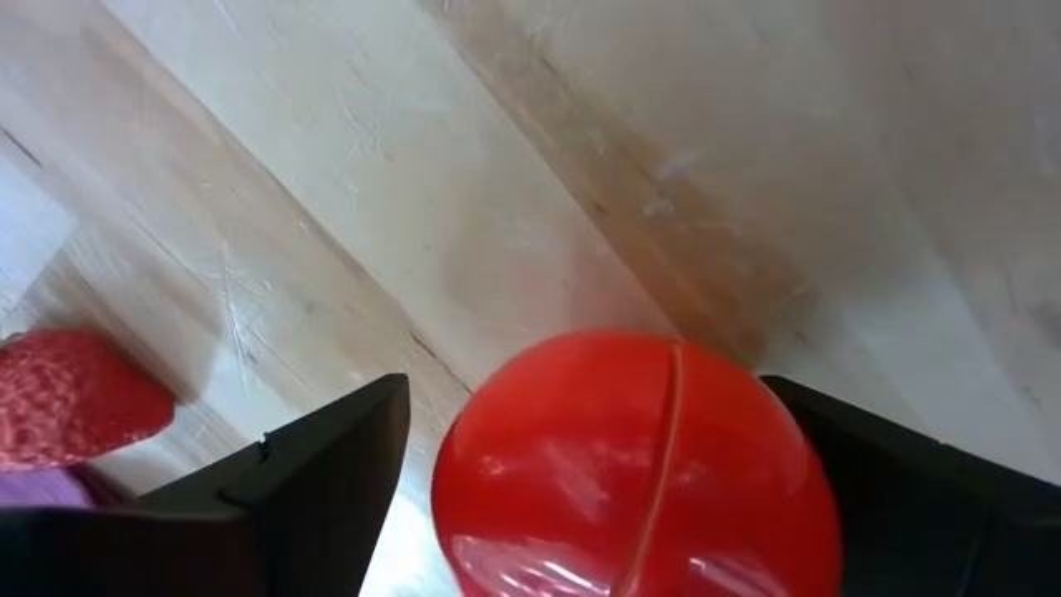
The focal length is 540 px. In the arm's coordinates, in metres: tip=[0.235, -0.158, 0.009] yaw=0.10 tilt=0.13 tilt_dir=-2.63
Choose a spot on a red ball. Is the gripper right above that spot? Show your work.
Red ball: pixel (627, 483)
Spot straight below the gripper: (584, 397)
Offset right in the picture ≈ 0.006 m
Offset up in the picture ≈ 0.013 m (measured in the arm's xy plane; from this camera angle, the point appears below the landing spot)
Picture right, in the arm's axes = (cos(yaw), sin(yaw)) = (cos(0.10), sin(0.10)) = (0.995, 0.100)
Picture up, in the arm's axes = (-sin(yaw), cos(yaw)) = (-0.100, 0.995)
Move = offset right × picture right + offset up × picture up = 0.006 × (0.995, 0.100) + 0.013 × (-0.100, 0.995) = (0.005, 0.014) m
Goal = tip + move = (0.235, -0.158) + (0.005, 0.014) = (0.240, -0.144) m
Distance to move = √(0.005² + 0.014²) = 0.015 m
Lined up (within 0.02 m)? 0.015 < 0.02, so yes
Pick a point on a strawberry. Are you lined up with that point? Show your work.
Strawberry: pixel (83, 405)
Spot straight below the gripper: (584, 397)
Offset right in the picture ≈ -0.112 m
Offset up in the picture ≈ -0.006 m
Picture right, in the arm's axes = (cos(yaw), sin(yaw)) = (cos(0.10), sin(0.10)) = (0.995, 0.100)
Picture up, in the arm's axes = (-sin(yaw), cos(yaw)) = (-0.100, 0.995)
Move = offset right × picture right + offset up × picture up = -0.112 × (0.995, 0.100) + (-0.006) × (-0.100, 0.995) = (-0.111, -0.017) m
Goal = tip + move = (0.235, -0.158) + (-0.111, -0.017) = (0.124, -0.175) m
Distance to move = √((-0.111)² + (-0.017)²) = 0.112 m
Lined up (within 0.02 m)? 0.112 ≥ 0.02, so no
